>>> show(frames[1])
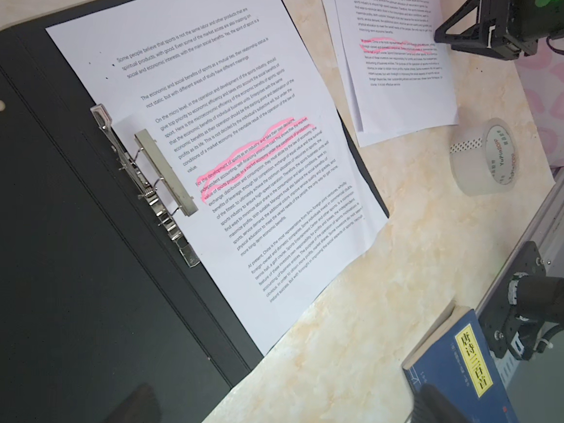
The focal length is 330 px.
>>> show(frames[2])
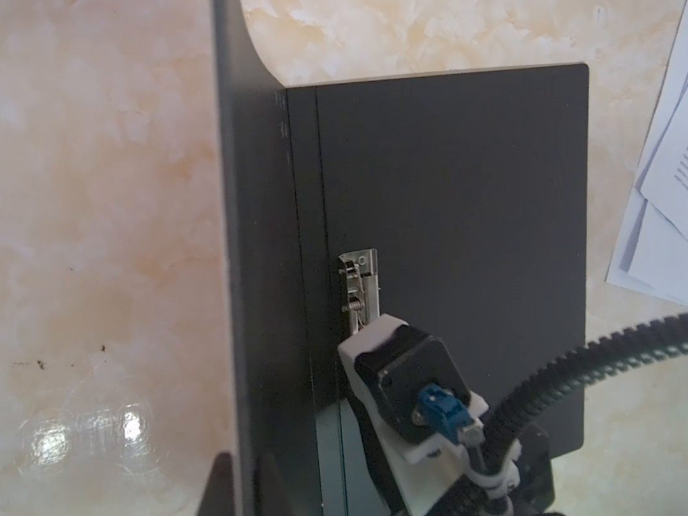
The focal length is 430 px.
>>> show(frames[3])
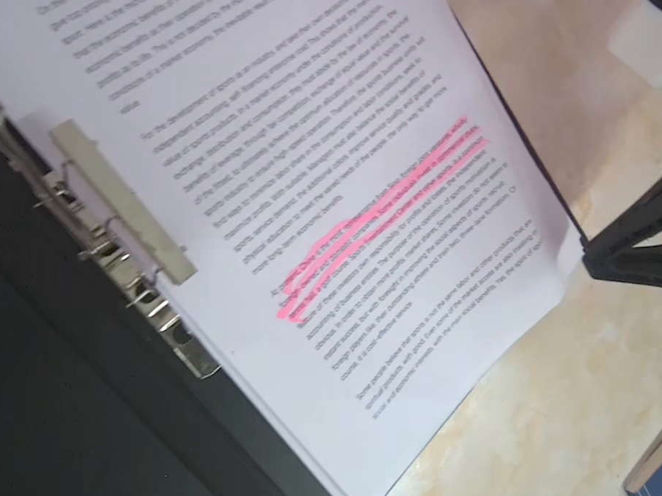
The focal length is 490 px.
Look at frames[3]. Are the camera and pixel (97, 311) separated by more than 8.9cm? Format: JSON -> {"value": true}
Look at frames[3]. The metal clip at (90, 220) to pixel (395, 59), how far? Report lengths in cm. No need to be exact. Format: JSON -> {"value_cm": 17}
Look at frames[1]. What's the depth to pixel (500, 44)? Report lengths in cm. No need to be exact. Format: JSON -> {"value_cm": 40}
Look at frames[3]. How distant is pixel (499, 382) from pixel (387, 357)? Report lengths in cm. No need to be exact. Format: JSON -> {"value_cm": 8}
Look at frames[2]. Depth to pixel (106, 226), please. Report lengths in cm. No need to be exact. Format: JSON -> {"value_cm": 22}
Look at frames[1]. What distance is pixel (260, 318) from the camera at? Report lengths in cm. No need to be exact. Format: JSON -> {"value_cm": 30}
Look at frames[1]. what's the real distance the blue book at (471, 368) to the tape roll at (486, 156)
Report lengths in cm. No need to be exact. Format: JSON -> {"value_cm": 26}
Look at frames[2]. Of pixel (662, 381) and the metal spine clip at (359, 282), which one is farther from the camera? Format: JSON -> {"value": "pixel (662, 381)"}
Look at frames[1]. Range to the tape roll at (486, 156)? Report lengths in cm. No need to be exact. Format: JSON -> {"value_cm": 44}
